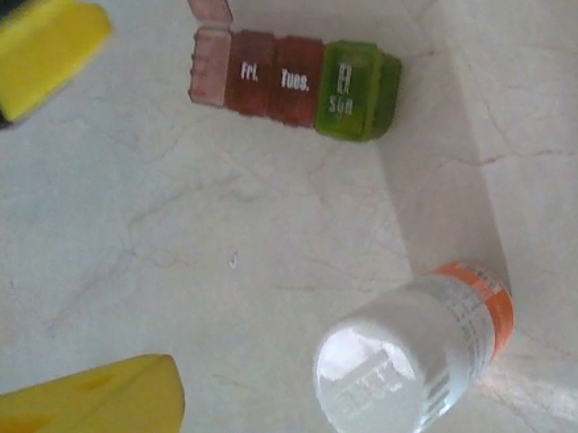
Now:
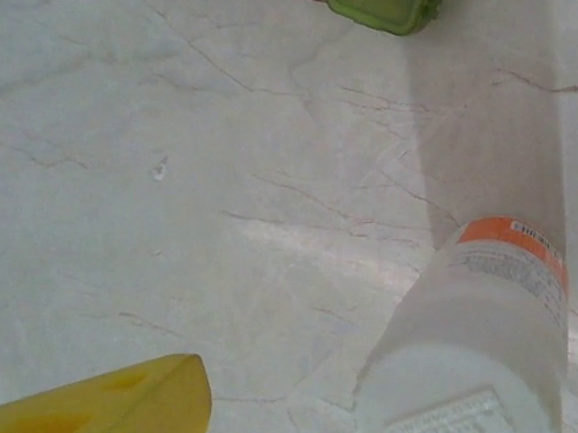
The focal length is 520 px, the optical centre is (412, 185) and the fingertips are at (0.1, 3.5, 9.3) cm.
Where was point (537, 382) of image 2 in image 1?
[412, 341]
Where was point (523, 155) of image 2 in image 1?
[466, 213]
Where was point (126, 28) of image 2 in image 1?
[208, 165]
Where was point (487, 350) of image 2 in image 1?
[380, 326]
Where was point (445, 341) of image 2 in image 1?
[357, 323]
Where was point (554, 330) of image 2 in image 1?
[447, 321]
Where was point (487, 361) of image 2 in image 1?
[379, 332]
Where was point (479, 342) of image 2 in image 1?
[377, 322]
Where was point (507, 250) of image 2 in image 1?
[438, 278]
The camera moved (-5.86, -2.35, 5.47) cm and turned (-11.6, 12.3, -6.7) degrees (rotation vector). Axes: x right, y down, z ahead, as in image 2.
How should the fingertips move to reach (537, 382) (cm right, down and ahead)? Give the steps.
Same point in image 1: (412, 341)
Lens distortion: small
With the camera's turn undone = (412, 341) rotated by (11.6, -12.3, 6.7) degrees = (289, 226)
Shift in x = 289 - 537 = -248 px
Pixels from centre = 289 - 412 = -123 px
Depth = (focal length * move right - pixels from centre * move ahead) / shift = (520 * (-5.86) - (-123) * 5.47) / (-248) = (-3047.2 - (-672.81)) / (-248) = -2374.39 / (-248) = 9.6 cm
Right of the camera = (x - centre x) * depth / focal length = (537 - 412) * 9.6 / 520 = 2.3 cm
Down from the camera = (y - centre y) * depth / focal length = (382 - 185) * 9.6 / 520 = 3.6 cm
From the fingertips = (right, down, depth) - fingertips = (2.3, 3.6, 9.6) - (0.1, 3.5, 9.3) = (2.2, 0.1, 0.3) cm
Would the fingertips close on that exact spot? maybe
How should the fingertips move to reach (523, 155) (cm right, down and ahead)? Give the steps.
Same point in image 1: (466, 213)
Lens distortion: small
With the camera's turn undone = (466, 213) rotated by (11.6, -12.3, 6.7) degrees = (356, 107)
Shift in x = 356 - 523 = -167 px
Pixels from centre = 356 - 412 = -56 px
Depth = (focal length * move right - pixels from centre * move ahead) / shift = (520 * (-5.86) - (-56) * 5.47) / (-167) = (-3047.2 - (-306.32)) / (-167) = -2740.88 / (-167) = 16.4 cm
Right of the camera = (x - centre x) * depth / focal length = (523 - 412) * 16.4 / 520 = 3.5 cm
Down from the camera = (y - centre y) * depth / focal length = (155 - 185) * 16.4 / 520 = -0.9 cm
From the fingertips = (right, down, depth) - fingertips = (3.5, -0.9, 16.4) - (0.1, 3.5, 9.3) = (3.4, -4.4, 7.1) cm
Would the fingertips close on that exact spot? no
